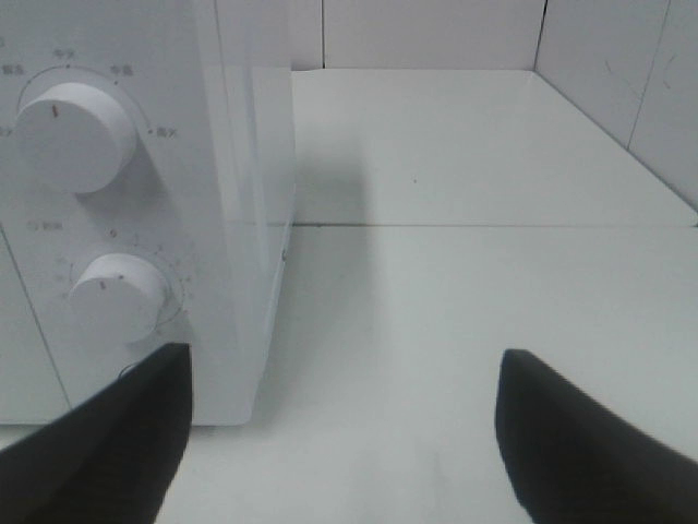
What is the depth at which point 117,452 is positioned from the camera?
0.265 feet

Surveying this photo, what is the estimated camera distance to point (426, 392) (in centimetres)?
33.5

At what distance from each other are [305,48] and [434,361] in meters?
0.73

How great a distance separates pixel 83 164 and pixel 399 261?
30.6cm

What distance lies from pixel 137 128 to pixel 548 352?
0.29 meters

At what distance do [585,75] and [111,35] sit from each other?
741 millimetres

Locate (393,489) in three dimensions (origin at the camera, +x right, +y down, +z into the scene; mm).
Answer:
(22, 125, 277)

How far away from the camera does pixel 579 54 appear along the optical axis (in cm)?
79.5

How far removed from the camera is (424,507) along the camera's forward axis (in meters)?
0.27

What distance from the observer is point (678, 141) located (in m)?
0.57

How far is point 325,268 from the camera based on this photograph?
45.4 cm

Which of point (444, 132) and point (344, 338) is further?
point (444, 132)

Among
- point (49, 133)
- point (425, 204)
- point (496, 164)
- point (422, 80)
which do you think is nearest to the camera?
point (49, 133)

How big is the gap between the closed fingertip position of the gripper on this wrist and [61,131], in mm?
138

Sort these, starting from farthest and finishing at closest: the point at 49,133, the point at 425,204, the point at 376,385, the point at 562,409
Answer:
1. the point at 425,204
2. the point at 376,385
3. the point at 49,133
4. the point at 562,409

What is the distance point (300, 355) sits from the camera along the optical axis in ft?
1.19

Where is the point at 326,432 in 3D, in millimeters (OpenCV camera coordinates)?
(-13, 107, 307)

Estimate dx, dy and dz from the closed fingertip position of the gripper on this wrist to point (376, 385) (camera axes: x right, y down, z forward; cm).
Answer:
(1.7, 5.9, 21.9)

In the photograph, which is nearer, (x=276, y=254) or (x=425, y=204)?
(x=276, y=254)

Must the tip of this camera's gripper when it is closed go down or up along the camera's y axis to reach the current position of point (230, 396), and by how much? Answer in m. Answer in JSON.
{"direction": "down", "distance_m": 0.048}

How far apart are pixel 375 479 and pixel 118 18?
9.38 inches

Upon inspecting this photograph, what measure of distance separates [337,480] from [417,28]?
2.690 feet

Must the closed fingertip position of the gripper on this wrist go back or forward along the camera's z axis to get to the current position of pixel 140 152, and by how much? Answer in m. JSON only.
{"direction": "forward", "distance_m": 0.089}

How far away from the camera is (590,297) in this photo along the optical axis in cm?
42.5

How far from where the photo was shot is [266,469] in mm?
286

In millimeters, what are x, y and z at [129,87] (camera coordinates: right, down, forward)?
(-79, -55, 197)

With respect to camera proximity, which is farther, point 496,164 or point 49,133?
point 496,164
